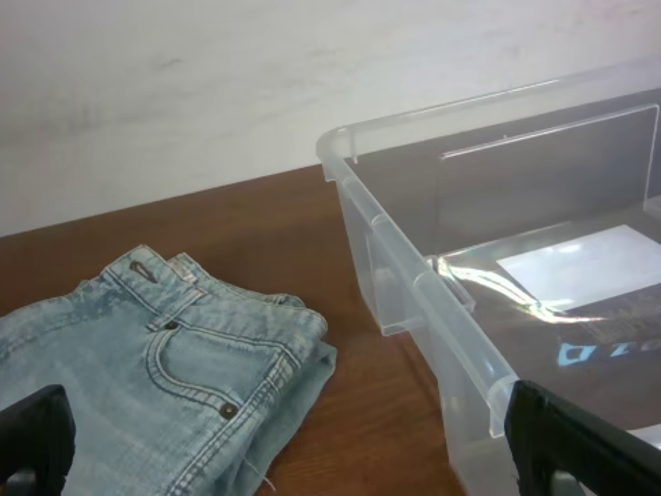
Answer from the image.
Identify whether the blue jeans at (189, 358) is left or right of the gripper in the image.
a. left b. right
a

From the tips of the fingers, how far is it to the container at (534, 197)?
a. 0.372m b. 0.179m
a

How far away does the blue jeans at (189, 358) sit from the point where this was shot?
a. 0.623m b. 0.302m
b

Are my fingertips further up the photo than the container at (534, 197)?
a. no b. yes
a

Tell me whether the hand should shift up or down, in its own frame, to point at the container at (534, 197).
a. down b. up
a

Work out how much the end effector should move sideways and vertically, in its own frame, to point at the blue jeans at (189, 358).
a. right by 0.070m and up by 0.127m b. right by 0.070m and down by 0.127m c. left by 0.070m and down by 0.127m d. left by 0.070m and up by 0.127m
c

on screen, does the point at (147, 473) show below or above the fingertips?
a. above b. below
b

